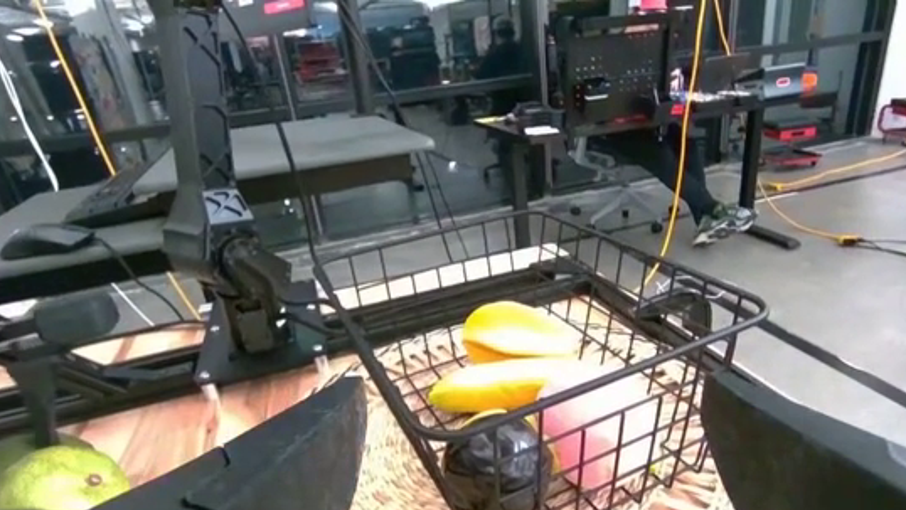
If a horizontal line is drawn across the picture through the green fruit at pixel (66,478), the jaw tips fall above it.
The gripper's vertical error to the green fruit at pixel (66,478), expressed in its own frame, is 0.165 m down.
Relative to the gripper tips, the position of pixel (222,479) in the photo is lower.
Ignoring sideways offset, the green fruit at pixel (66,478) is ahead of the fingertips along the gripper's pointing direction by 0.180 m.
